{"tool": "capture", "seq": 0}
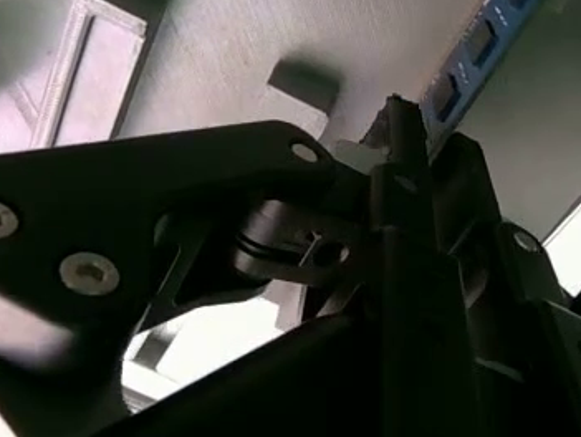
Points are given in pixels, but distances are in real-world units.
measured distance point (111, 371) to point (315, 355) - 0.9 inches
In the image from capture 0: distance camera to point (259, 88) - 6.8 inches
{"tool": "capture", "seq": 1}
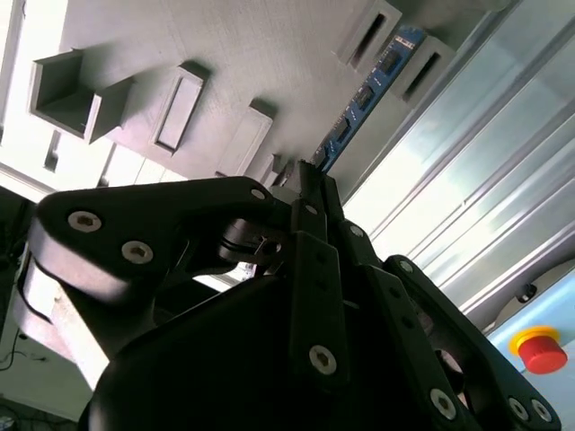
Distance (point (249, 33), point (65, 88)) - 4.6 inches
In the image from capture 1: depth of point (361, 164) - 9.7 inches
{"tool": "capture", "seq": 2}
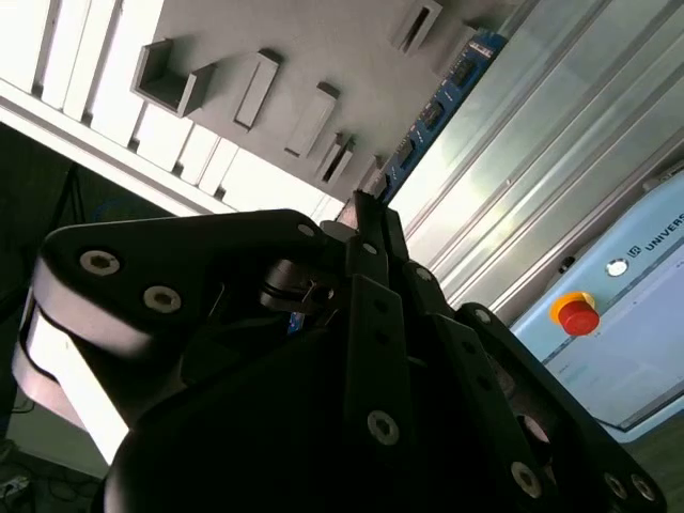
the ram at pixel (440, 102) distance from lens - 6.5 inches
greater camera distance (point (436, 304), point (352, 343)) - point (436, 304)
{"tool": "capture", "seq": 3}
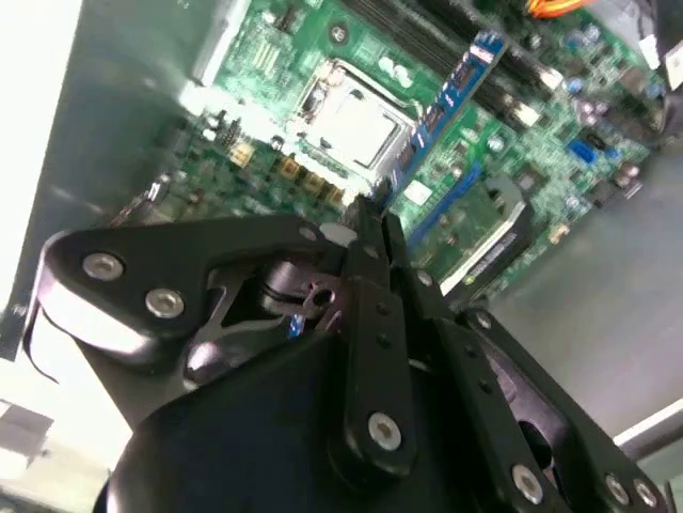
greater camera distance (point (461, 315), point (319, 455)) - point (461, 315)
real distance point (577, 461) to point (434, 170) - 8.2 inches
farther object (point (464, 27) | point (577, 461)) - point (464, 27)
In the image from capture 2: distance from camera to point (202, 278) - 3.3 inches
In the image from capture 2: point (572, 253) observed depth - 14.9 inches
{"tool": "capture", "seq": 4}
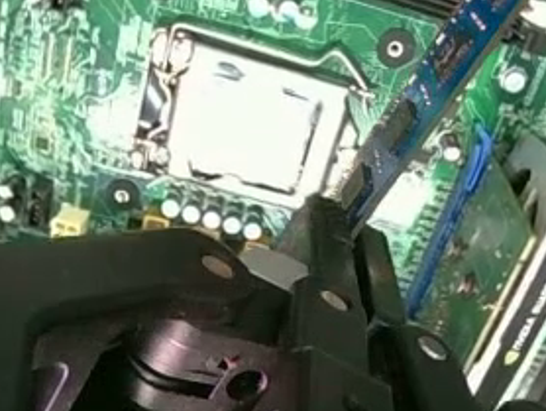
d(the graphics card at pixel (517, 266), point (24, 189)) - 6.8 inches
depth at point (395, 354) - 4.9 inches
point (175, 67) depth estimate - 10.1 inches
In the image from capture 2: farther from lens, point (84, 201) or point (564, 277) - point (84, 201)
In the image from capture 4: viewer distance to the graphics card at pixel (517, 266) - 7.9 inches
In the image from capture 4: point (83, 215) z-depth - 11.1 inches
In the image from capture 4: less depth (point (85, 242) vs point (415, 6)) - point (85, 242)
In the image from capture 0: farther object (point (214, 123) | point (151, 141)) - point (214, 123)
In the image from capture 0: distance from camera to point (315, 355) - 3.3 inches
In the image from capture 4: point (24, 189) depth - 11.1 inches
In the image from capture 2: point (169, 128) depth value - 13.5 inches
